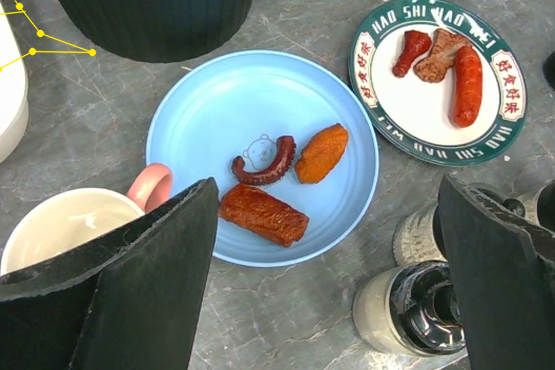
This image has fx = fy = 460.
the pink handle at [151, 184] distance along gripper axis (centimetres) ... 8.4
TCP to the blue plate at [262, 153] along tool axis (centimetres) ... 16.8
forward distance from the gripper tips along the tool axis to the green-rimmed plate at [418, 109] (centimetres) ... 23.7
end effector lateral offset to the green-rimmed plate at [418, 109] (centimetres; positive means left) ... -8.9
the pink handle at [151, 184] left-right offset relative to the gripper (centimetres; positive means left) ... 11.9
